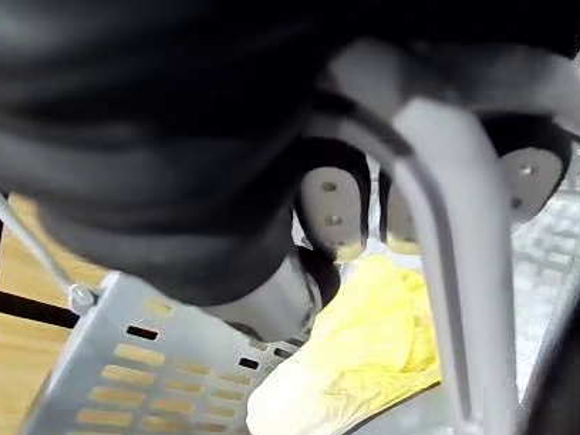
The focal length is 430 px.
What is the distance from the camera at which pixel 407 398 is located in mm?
284

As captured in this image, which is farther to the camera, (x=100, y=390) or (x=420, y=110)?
(x=100, y=390)

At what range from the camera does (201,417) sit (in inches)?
12.37

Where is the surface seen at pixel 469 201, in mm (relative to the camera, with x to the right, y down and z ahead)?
(28, -3, 64)

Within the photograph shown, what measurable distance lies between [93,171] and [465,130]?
0.172ft

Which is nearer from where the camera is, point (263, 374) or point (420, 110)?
point (420, 110)

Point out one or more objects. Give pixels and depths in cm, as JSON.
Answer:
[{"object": "like dark cover", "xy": [105, 64], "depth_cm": 5.1}]

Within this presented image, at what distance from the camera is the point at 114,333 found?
26.9cm

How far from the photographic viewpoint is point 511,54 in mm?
65

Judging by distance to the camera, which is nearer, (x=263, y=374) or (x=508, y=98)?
(x=508, y=98)

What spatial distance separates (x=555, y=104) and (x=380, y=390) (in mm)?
253

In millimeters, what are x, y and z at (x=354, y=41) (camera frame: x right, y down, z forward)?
(9, -25, 63)

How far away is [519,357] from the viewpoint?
27.4 cm

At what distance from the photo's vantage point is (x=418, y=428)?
0.939 feet

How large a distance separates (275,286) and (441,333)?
0.04 meters

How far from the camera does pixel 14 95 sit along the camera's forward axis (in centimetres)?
5.4

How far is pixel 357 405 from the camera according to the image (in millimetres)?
284

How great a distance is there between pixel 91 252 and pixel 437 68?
0.06 m
